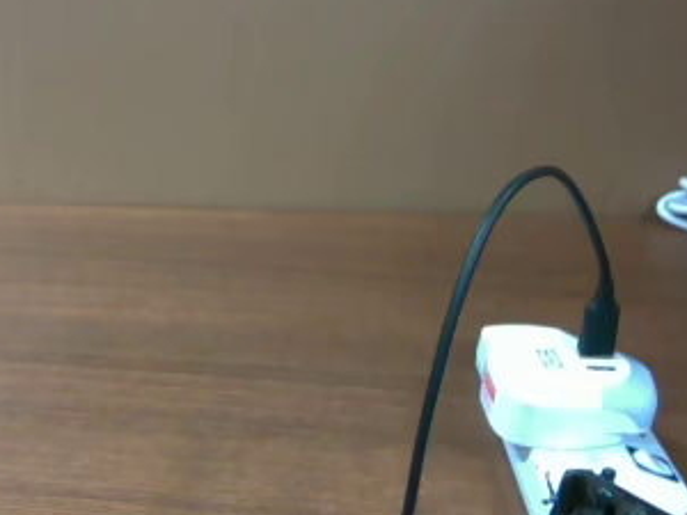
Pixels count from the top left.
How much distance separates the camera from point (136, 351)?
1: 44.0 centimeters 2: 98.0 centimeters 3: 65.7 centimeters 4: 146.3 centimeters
1
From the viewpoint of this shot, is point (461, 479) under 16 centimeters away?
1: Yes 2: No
2
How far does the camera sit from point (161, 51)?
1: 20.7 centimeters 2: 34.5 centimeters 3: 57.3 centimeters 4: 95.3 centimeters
3
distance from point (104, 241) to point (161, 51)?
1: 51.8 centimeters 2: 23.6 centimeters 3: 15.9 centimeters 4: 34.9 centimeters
3
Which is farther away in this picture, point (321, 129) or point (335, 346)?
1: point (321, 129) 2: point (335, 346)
1
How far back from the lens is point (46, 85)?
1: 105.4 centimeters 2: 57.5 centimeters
2
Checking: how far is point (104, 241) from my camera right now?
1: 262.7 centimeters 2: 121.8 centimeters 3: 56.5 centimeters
3
